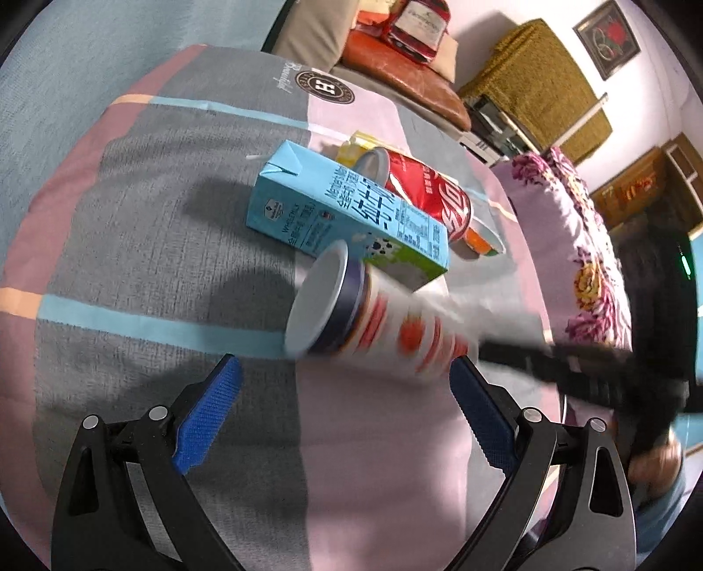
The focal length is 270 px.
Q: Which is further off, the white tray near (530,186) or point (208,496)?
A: Not in frame
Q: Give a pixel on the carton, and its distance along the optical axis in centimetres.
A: (347,215), 13.7 centimetres
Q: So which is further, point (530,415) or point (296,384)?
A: point (296,384)
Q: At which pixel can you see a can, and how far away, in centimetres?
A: (431,193), 18.8 centimetres
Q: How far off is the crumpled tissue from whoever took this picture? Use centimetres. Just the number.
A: Not in view
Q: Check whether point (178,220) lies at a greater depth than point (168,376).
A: Yep
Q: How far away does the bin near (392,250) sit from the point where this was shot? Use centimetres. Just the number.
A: Not visible
